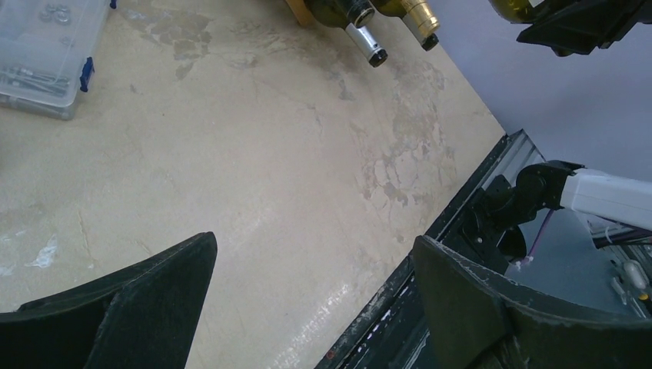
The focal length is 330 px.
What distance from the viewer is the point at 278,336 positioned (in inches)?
13.94

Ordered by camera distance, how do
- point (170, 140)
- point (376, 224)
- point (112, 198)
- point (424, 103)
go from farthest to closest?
point (424, 103) → point (376, 224) → point (170, 140) → point (112, 198)

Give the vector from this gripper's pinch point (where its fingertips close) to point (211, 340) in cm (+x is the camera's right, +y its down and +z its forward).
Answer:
(-10.9, 12.7, 17.3)

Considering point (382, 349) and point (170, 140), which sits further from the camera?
point (382, 349)

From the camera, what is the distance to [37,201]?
0.964 feet

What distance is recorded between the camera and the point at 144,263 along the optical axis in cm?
10.4

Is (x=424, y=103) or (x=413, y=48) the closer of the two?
(x=424, y=103)

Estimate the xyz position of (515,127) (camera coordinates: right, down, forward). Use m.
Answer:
(0.445, -0.141, 0.791)

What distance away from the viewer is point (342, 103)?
528 millimetres

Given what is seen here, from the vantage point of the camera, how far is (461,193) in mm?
591

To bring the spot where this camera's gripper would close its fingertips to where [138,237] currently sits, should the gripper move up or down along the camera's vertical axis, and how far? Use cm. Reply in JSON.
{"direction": "down", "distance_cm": 2.6}

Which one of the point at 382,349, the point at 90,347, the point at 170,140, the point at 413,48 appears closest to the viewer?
the point at 90,347

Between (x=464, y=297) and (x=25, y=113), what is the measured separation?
0.408 meters

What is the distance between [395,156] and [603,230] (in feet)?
1.889

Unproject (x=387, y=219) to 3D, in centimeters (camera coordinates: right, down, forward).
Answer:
(8.3, 4.9, 48.6)

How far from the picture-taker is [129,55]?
1.262ft

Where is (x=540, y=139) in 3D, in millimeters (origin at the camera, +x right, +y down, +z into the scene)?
(492, -108, 769)

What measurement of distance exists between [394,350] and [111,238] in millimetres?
339

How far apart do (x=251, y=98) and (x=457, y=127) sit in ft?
1.383

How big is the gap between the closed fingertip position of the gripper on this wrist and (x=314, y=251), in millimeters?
269

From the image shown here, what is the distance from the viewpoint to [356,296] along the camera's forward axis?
417mm

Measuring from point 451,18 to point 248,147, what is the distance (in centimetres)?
61.8

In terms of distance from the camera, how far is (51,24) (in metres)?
0.334

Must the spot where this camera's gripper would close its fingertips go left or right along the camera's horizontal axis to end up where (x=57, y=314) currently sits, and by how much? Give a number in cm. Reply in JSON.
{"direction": "left", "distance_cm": 4.5}

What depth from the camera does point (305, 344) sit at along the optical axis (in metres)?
0.365

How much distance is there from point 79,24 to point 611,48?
82.9 cm

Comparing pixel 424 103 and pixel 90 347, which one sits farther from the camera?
pixel 424 103
